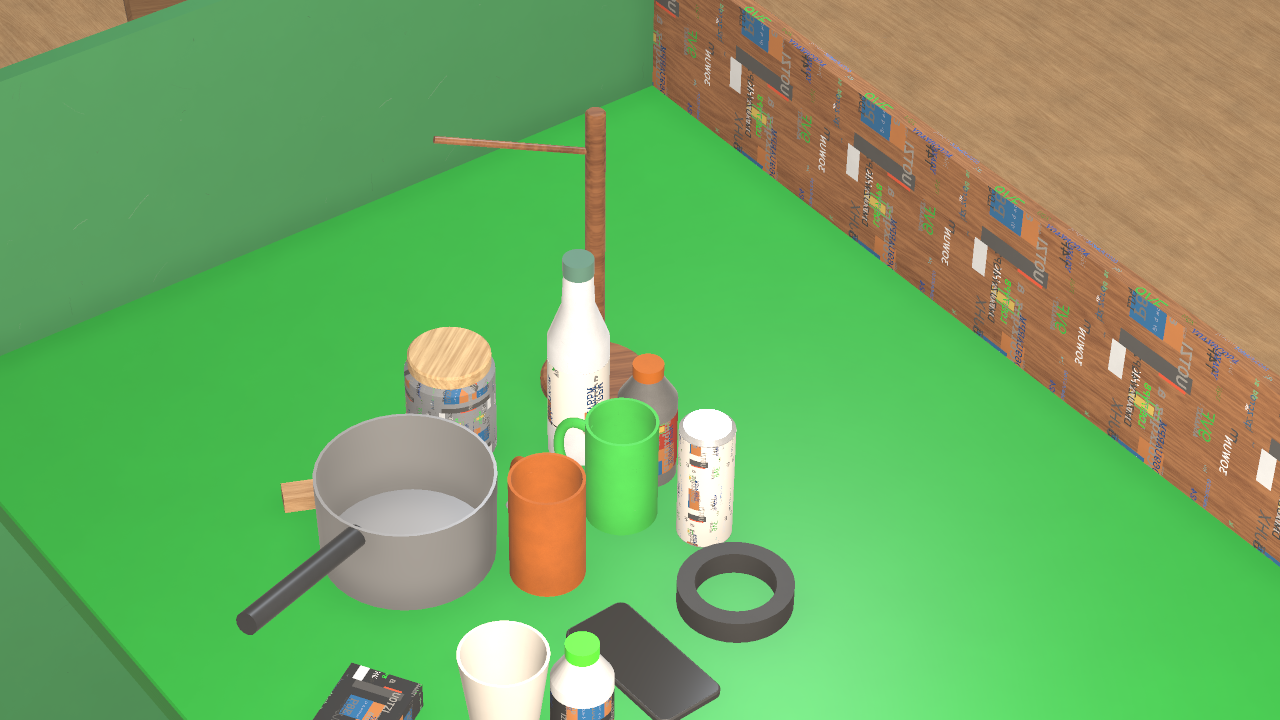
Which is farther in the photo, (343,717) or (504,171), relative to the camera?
(504,171)

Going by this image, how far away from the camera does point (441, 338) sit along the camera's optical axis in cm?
289.4

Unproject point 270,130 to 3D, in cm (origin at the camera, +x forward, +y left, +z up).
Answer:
(311.4, 38.1, 23.7)

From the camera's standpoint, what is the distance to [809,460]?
9.659ft

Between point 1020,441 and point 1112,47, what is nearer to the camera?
point 1020,441

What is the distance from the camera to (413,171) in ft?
10.742

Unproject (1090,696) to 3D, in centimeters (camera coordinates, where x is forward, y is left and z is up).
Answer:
(270.3, -40.3, -30.1)

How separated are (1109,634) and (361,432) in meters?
0.719

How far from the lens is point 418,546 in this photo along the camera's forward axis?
2.725 metres

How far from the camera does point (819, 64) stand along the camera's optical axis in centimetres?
314.4

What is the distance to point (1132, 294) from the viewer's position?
2861mm

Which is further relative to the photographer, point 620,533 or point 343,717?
point 620,533

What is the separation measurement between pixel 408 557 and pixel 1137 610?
26.51 inches

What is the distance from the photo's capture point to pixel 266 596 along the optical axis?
2.618 metres

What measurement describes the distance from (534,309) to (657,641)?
50.6 centimetres

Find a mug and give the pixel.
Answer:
(547, 523)

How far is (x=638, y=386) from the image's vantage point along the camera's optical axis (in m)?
2.850

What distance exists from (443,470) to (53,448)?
391 millimetres
